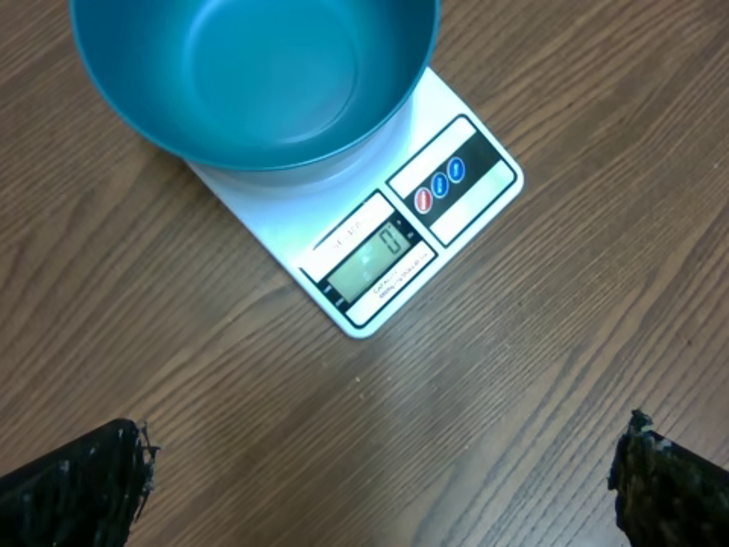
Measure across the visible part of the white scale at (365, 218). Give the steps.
Physical size ≈ 15.2 cm
Edges: (274, 255), (452, 90)
Apparent size = sqrt((452 - 274)^2 + (255 - 90)^2) = 243 px
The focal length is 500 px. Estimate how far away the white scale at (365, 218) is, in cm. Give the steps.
Depth = focal length * physical size / apparent size = 500 * 15.2 / 243 = 31.3 cm
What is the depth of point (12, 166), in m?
0.309
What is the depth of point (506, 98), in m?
0.337
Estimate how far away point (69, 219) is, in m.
0.307
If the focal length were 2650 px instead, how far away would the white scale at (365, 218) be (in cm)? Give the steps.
Depth = focal length * physical size / apparent size = 2650 * 15.2 / 243 = 165.8 cm
